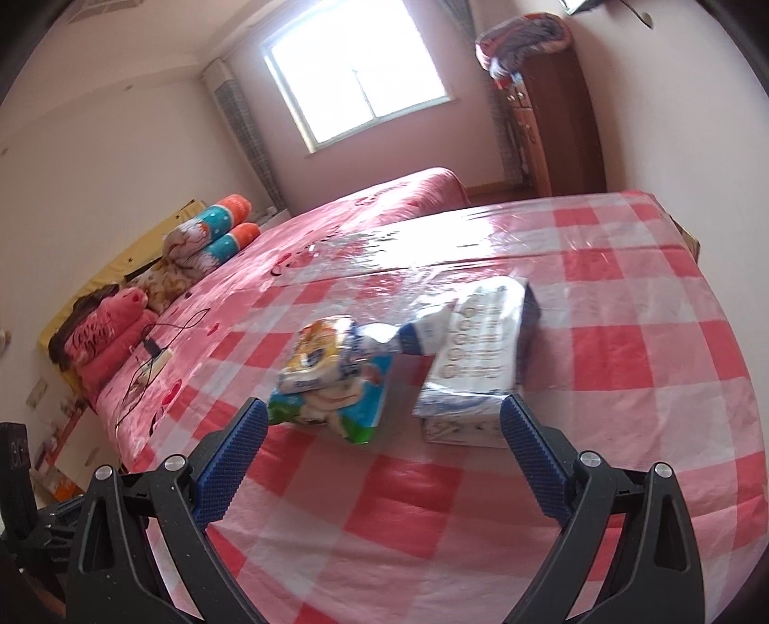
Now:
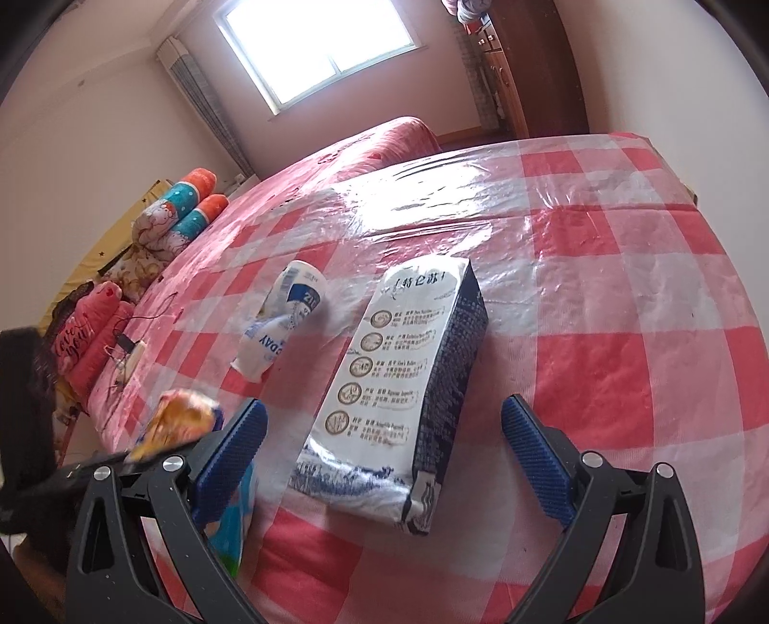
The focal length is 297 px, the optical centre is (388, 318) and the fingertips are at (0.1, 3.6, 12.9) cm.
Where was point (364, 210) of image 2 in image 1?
[428, 246]
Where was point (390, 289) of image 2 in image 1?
[472, 295]
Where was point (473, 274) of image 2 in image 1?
[530, 289]
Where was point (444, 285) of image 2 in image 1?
[511, 292]
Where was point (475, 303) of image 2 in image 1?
[533, 307]
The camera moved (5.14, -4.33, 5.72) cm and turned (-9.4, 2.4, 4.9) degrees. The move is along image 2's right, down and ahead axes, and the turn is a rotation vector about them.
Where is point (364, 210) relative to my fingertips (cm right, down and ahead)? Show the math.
In image 1: (428, 246)
Lens distortion: too large to triangulate
Depth ~ 29.9 cm
Right of the camera ~ -2.5 cm
Down from the camera ~ -11.5 cm
From the fingertips = (right, down, depth) - fingertips = (-2.5, -11.5, 29.9) - (0.1, 3.6, 12.9) = (-2.6, -15.1, 17.0) cm
Between the fingers? no
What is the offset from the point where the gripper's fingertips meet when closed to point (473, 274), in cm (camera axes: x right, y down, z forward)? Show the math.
In image 1: (530, 289)
Lens distortion: too large to triangulate
Depth ~ 14.4 cm
Right of the camera ~ 4.3 cm
Down from the camera ~ -2.2 cm
From the fingertips = (right, down, depth) - fingertips = (4.3, -2.2, 14.4) - (0.1, 3.6, 12.9) = (4.2, -5.8, 1.5) cm
Between the fingers? no
